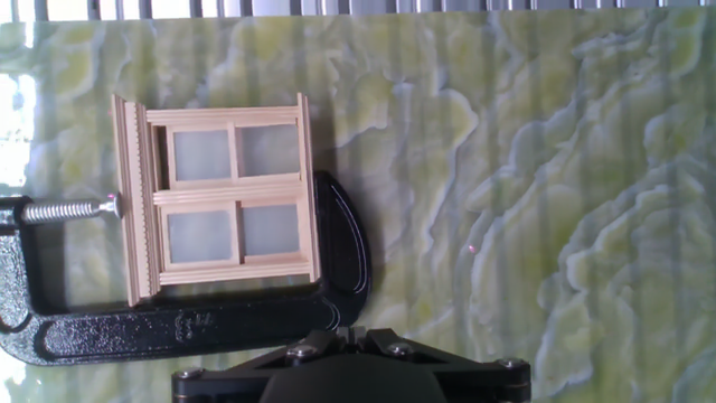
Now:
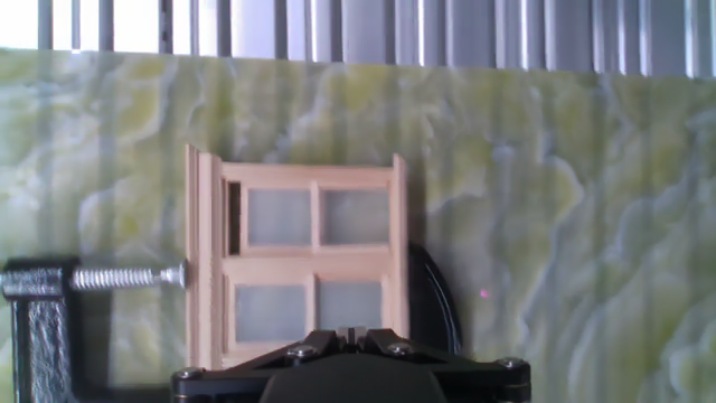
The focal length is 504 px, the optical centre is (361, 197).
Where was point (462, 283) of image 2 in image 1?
[372, 206]
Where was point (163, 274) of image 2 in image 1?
[102, 207]
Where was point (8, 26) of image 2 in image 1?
out of view
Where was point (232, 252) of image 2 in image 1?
[163, 186]
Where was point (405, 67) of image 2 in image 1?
[309, 17]
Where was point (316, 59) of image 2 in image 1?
[227, 15]
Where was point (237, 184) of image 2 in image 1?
[163, 128]
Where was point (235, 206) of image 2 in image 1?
[163, 147]
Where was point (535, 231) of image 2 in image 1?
[435, 156]
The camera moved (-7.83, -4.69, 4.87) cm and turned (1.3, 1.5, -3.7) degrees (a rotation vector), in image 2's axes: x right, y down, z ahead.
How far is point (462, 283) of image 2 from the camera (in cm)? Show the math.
Same point in image 1: (372, 206)
Lens distortion: small
With the camera's turn undone = (372, 206) rotated by (-1.3, -1.5, 3.7) degrees = (358, 218)
Disparity in x = 358 - 462 = -104 px
Pixels from centre = 358 - 361 = -3 px
Depth = (focal length * move right - pixels from centre * move ahead) / disparity = (504 * (-7.83) - (-3) * 4.87) / (-104) = (-3946.32 - (-14.61)) / (-104) = -3931.71 / (-104) = 37.8 cm
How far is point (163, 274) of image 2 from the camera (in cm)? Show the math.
Same point in image 1: (102, 207)
Lens distortion: small
With the camera's turn undone = (102, 207) rotated by (-1.3, -1.5, 3.7) degrees = (85, 201)
Disparity in x = 85 - 163 = -78 px
Pixels from centre = 85 - 361 = -276 px
Depth = (focal length * move right - pixels from centre * move ahead) / disparity = (504 * (-7.83) - (-276) * 4.87) / (-78) = (-3946.32 - (-1344.12)) / (-78) = -2602.2 / (-78) = 33.4 cm
